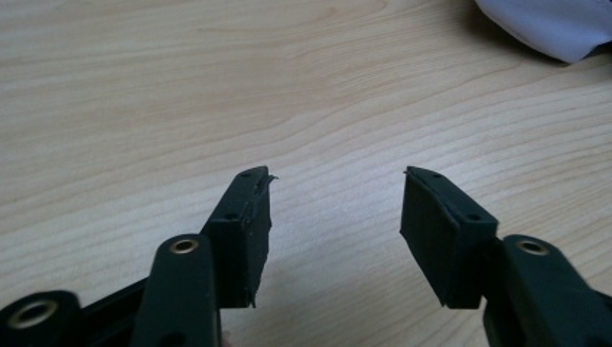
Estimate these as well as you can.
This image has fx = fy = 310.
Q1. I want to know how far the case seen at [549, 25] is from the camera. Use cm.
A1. That's 18.4 centimeters.

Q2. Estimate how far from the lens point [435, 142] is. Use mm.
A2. 163 millimeters.

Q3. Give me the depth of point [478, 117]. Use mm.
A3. The depth is 174 millimeters.

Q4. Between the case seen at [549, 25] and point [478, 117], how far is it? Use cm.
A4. My estimate is 7.5 centimeters.

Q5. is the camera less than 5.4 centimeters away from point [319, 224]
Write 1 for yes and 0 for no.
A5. 0

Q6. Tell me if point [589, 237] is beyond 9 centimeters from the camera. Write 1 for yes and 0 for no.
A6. 1

